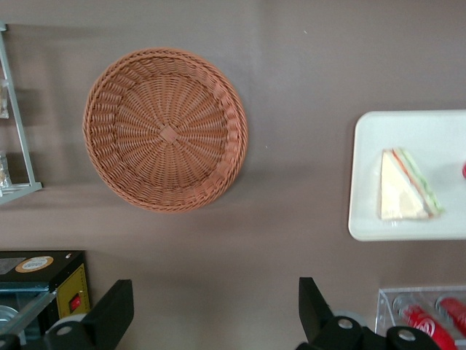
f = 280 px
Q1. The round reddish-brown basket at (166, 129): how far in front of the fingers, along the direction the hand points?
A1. Projected onto the approach axis, the distance from the fingertips to the round reddish-brown basket at (166, 129) comes to 41 centimetres.

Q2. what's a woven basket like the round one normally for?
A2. It's normally used for holding or serving things like bread or fruit.

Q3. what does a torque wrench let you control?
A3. how tight a bolt gets

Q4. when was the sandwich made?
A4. Can't tell from the photo when it was made.

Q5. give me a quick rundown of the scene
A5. A gray-brown surface holds a round woven basket and a white plate with a sandwich wedge on it. There's a black and yellow device at lower left, red cans in a clear bin at lower right, and part of a light-colored rack at upper left. Two black gripper fingers show along the bottom edge.

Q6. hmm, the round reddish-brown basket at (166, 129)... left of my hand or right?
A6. To grasp the round reddish-brown basket at (166, 129), the jaws have to slide left.

